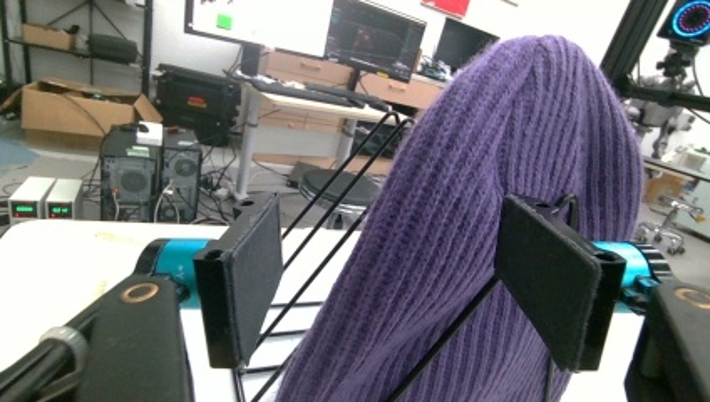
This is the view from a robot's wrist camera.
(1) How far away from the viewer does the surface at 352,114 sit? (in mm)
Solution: 1565 millimeters
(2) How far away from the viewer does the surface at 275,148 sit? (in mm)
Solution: 1931 millimeters
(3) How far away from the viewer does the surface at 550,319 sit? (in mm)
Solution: 77 millimeters
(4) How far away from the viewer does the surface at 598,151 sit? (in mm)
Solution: 166 millimeters
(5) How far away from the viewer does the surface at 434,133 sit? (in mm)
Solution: 112 millimeters
